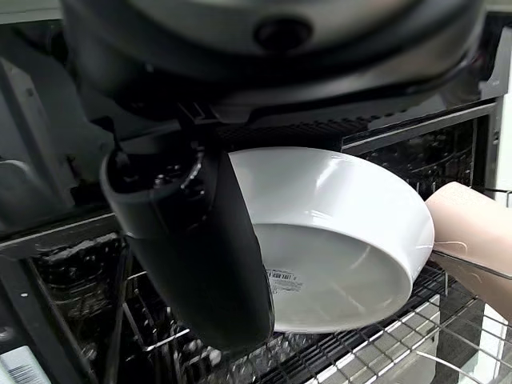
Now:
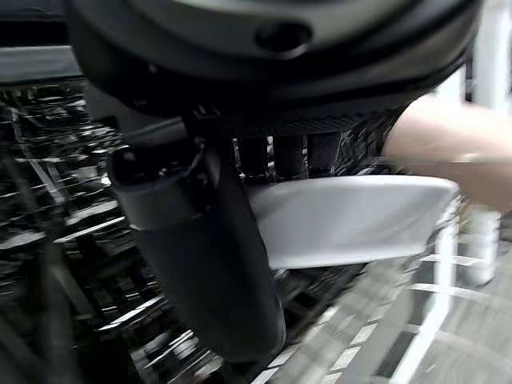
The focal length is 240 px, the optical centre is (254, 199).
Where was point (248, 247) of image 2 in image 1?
on the gripper
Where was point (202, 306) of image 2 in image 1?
on the gripper
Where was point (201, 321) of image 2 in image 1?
on the gripper
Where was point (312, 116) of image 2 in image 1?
on the gripper
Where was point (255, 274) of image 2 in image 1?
on the gripper
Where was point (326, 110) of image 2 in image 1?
on the gripper
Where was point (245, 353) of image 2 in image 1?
on the gripper
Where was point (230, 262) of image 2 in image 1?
on the gripper
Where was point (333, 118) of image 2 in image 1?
on the gripper
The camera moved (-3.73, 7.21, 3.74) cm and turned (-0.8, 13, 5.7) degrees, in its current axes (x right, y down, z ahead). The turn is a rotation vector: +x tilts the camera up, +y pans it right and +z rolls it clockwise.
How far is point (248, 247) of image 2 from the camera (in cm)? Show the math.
Same point in image 1: it moves with the camera, so can't triangulate
Depth by eye ≈ 6.6 cm
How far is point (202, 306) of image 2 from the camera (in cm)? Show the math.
Same point in image 1: it moves with the camera, so can't triangulate
Depth by eye ≈ 7.0 cm
